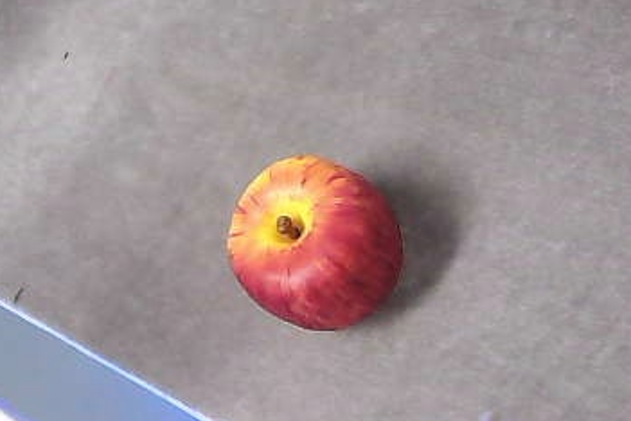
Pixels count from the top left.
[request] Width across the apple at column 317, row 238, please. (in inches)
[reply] 3
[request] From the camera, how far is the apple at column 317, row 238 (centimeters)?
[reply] 32
